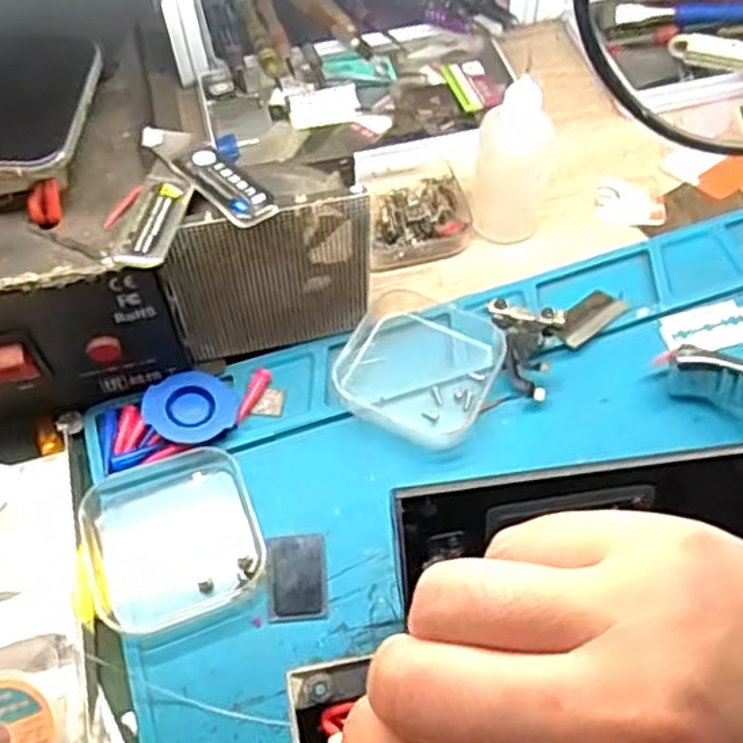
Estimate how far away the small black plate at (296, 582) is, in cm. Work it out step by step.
Edge pixels: (296, 535), (296, 619)
Physical size ≈ 3.2 cm
Apparent size = 619 - 535 = 84 px
Focal length ≈ 770 px
Distance from the camera = focal length × physical size / apparent size = 770 × 3.2 / 84 = 29.3 cm
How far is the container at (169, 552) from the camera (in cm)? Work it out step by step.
Edge pixels: (77, 546), (265, 546)
Physical size ≈ 7.3 cm
Apparent size = 265 - 77 = 188 px
Distance from the camera = focal length × physical size / apparent size = 770 × 7.3 / 188 = 29.9 cm
